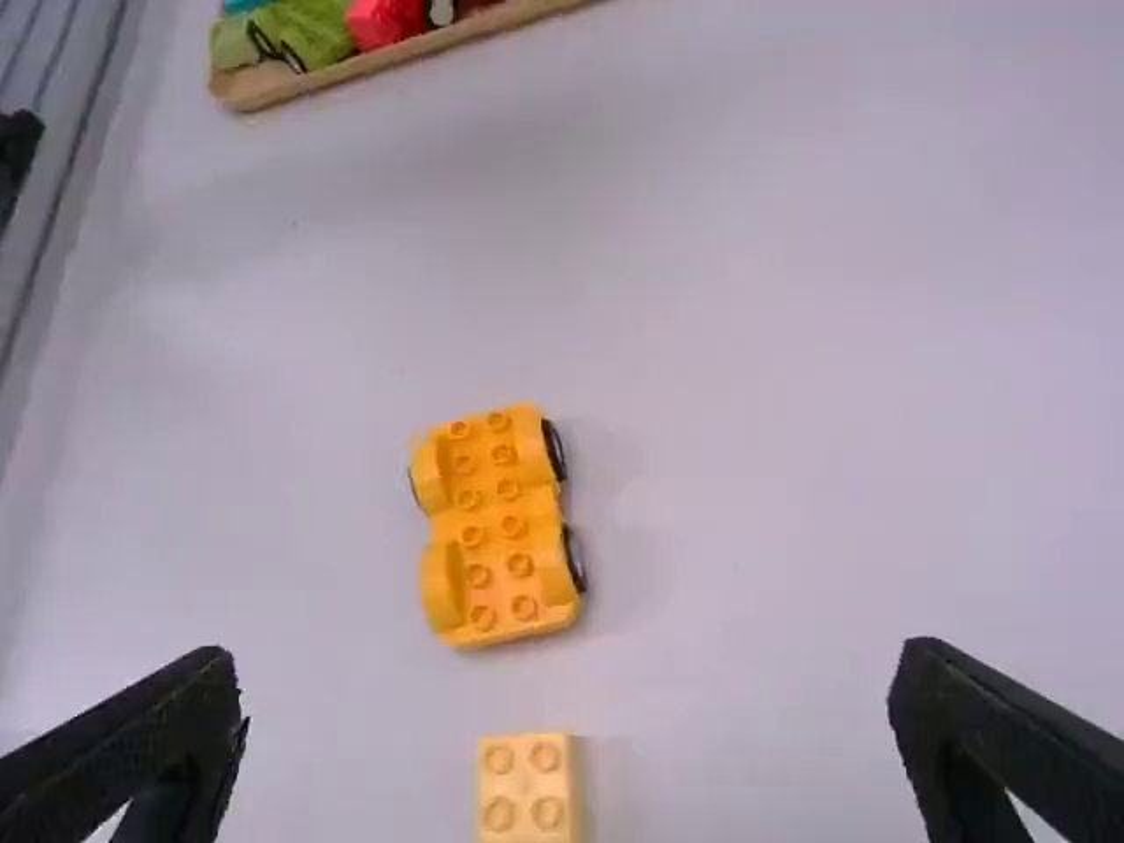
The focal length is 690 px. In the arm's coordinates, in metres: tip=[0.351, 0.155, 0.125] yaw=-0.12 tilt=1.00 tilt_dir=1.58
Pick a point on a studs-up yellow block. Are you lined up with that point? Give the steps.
Studs-up yellow block: at (529, 803)
Going straight down, the gripper lands at: (667, 775)
Error right in the image ≈ -0.043 m
Error up in the image ≈ -0.009 m
Image right, in the arm's axes = (cos(yaw), sin(yaw)) = (cos(-0.12), sin(-0.12)) = (0.993, -0.120)
Image up, in the arm's axes = (-sin(yaw), cos(yaw)) = (0.120, 0.993)
Move = error right × image right + error up × image up = -0.043 × (0.993, -0.120) + (-0.009) × (0.120, 0.993) = (-0.044, -0.004) m
Goal = tip + move = (0.351, 0.155) + (-0.044, -0.004) = (0.307, 0.151) m
Length of the move = √((-0.044)² + (-0.004)²) = 0.044 m
Lined up (within 0.02 m)? 0.044 ≥ 0.02, so no
